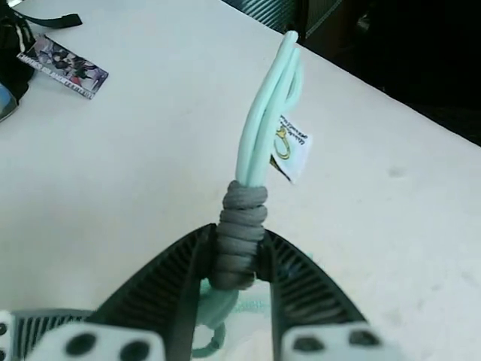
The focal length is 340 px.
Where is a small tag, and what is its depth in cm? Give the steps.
Location: (47, 56)
Edge pixels: (54, 79), (71, 51)
Apparent size = sqrt((71 - 54)^2 + (79 - 51)^2) = 33 px
Real size ≈ 4.7 cm
Distance from the camera = focal length * real size / apparent size = 340 * 4.7 / 33 = 48.4 cm
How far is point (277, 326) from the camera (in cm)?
8.4
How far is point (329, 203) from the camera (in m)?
0.399
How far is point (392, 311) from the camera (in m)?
0.344
